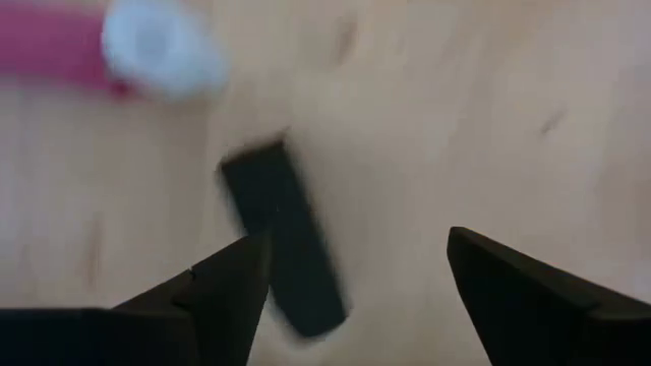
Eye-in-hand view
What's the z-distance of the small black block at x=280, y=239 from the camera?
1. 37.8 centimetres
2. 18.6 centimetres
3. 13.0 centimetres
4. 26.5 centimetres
2
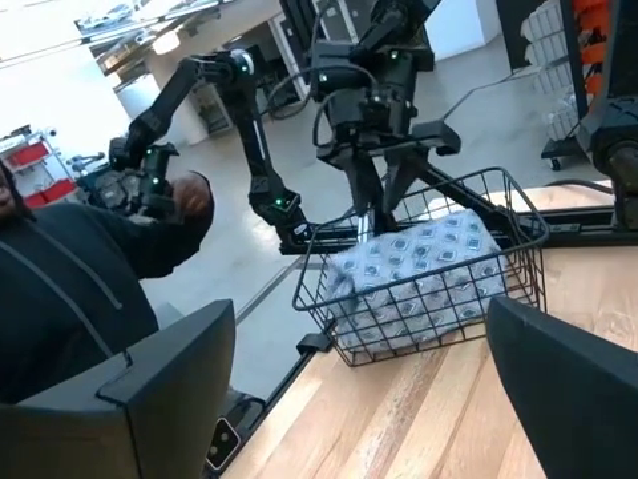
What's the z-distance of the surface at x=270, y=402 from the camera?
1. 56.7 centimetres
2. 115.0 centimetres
1
